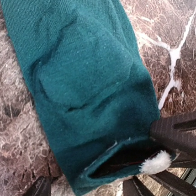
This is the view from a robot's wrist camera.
From the fingertips, the nearer of the white pom-pom at x=155, y=162 and the sock at x=82, y=76 is the white pom-pom.
